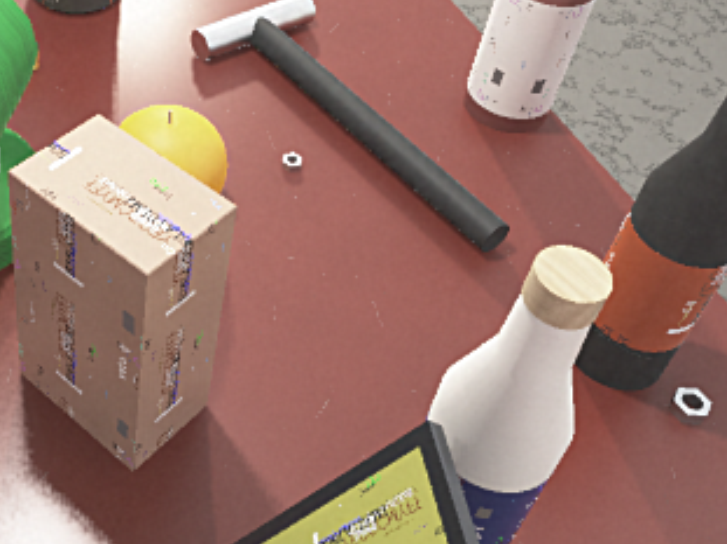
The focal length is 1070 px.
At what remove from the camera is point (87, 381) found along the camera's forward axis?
58.4cm

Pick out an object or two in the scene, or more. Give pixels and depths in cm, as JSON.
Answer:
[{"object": "bottle", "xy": [690, 227], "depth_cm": 62.5}, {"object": "box", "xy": [118, 286], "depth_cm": 50.7}]

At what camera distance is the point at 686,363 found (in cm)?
75.3

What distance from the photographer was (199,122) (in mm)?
711

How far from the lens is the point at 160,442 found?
24.42 inches

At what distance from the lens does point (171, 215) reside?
51.3 cm

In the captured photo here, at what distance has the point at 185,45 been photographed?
0.883 meters

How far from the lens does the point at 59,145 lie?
0.530m

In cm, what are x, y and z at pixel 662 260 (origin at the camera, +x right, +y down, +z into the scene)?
(15.7, -0.8, 64.5)

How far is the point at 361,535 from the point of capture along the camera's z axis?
18.55 inches
